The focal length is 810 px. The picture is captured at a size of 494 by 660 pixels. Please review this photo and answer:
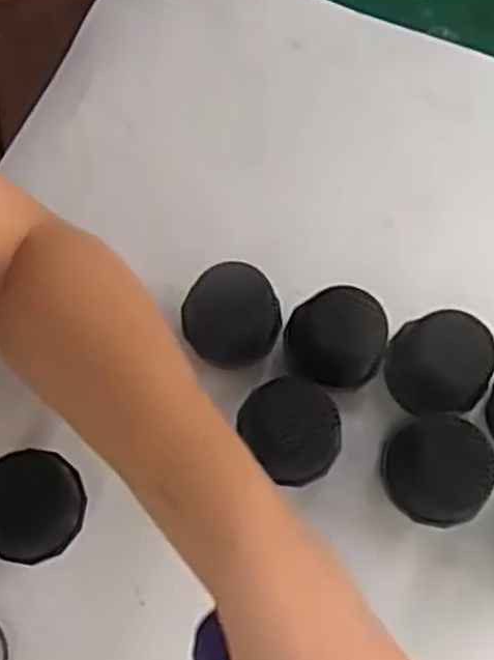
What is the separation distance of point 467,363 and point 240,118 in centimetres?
19.7

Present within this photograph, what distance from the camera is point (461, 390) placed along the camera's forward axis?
37.7cm

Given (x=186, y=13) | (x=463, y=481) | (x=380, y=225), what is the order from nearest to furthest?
(x=463, y=481), (x=380, y=225), (x=186, y=13)

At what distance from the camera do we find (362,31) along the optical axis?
504mm

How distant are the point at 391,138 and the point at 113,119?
0.166 m

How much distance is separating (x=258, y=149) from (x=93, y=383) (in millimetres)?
221

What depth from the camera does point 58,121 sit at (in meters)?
0.472

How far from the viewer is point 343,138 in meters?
0.472

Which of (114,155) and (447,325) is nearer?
(447,325)

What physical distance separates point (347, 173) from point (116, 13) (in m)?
0.186

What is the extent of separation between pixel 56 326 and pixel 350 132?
23.9 centimetres

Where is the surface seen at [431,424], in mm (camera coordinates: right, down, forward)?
(85, 43, 389)

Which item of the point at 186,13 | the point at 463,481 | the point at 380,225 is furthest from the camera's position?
the point at 186,13

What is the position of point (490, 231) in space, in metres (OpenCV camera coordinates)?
(0.134, -0.055, 0.456)

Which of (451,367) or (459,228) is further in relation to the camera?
(459,228)

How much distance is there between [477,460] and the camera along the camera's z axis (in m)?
0.374

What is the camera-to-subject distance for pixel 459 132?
0.481 meters

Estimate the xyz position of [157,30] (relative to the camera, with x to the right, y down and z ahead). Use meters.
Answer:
(-0.056, -0.190, 0.494)

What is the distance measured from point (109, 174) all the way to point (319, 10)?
176mm

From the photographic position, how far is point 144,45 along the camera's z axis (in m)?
0.491

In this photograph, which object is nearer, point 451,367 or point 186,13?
point 451,367

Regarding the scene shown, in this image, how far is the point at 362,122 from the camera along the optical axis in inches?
18.80

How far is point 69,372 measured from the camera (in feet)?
1.005
